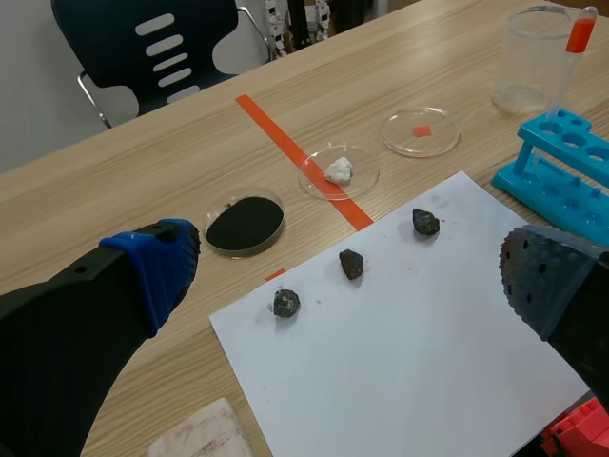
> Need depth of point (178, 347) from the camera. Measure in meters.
0.318
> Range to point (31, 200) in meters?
0.471
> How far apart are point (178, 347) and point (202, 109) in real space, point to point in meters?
0.376
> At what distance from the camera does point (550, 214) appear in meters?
0.342
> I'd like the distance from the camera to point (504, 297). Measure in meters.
0.308
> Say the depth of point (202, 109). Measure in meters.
0.558
